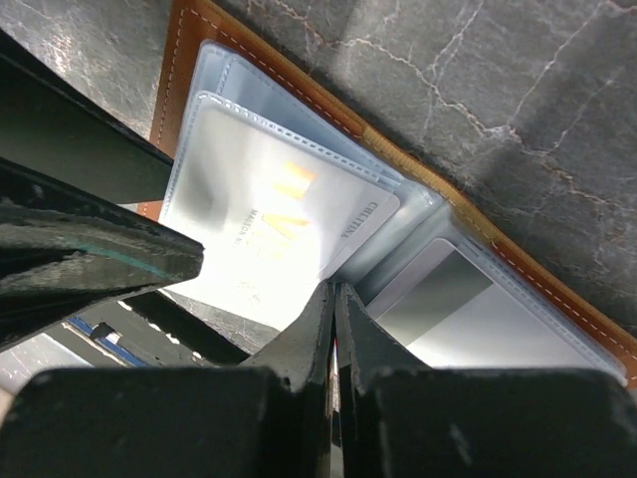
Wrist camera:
As the crow flies, pixel (160,110) to the thin whitish credit card at (283,214) is 0.054 m.
Of pixel (273,127) and pixel (160,110), the camera is farther from pixel (160,110).
Of pixel (578,118) and the thin whitish credit card at (283,214), the camera is closer to pixel (578,118).
Looking through the camera, pixel (348,181) is about 0.111 m away.
The image puts pixel (331,95) at a depth of 0.110 m.
The actual distance between pixel (348,181) and pixel (378,199) is close to 0.009 m.
Pixel (460,337) sits 0.129 m from the camera.
Pixel (378,199) has a depth from the camera of 0.113 m.
